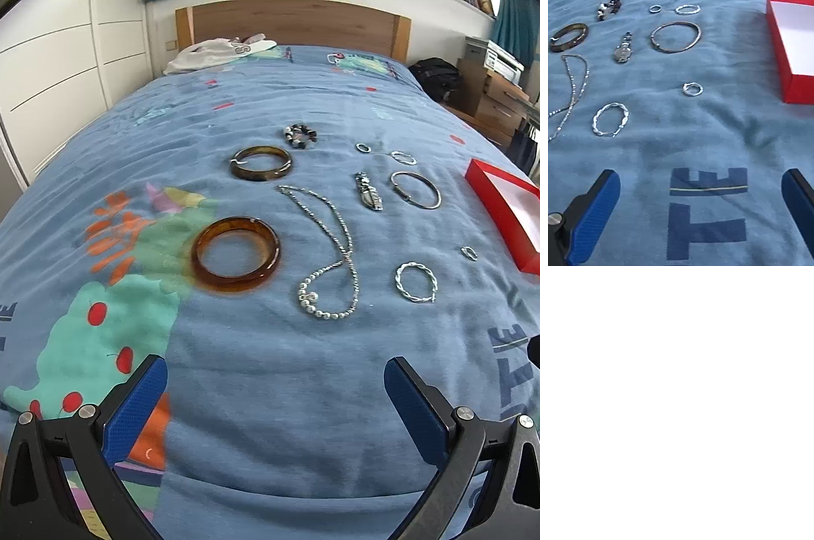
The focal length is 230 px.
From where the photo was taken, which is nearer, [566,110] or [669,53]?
[566,110]

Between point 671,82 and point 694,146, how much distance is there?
82 mm

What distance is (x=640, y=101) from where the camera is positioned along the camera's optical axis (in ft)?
0.76

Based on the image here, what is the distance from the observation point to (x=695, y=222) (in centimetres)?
15.9

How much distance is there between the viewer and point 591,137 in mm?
214

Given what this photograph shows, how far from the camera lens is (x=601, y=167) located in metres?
0.19

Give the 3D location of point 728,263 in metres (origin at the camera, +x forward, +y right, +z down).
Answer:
(0.140, 0.031, 0.094)

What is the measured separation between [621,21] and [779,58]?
0.26m

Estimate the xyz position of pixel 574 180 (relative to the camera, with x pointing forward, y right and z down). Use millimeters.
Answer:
(188, -96, 44)

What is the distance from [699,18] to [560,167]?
273mm

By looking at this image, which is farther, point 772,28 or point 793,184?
point 772,28

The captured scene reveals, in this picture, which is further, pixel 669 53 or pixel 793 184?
pixel 669 53

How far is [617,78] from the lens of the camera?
0.26 m

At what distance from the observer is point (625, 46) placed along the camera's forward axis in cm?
28.9

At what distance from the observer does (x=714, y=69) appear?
23.9 centimetres

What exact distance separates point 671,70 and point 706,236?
17.7cm

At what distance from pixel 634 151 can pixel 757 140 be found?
0.11 meters

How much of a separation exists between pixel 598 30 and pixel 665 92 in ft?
0.67

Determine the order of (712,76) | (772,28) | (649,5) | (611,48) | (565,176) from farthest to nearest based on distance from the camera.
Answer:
(649,5) > (611,48) > (772,28) > (712,76) > (565,176)

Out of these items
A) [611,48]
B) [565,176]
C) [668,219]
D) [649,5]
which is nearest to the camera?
[668,219]

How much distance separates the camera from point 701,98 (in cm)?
22.0

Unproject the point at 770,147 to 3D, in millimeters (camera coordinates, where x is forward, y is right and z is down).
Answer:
(183, 75, 14)

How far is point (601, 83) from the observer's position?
0.850 feet
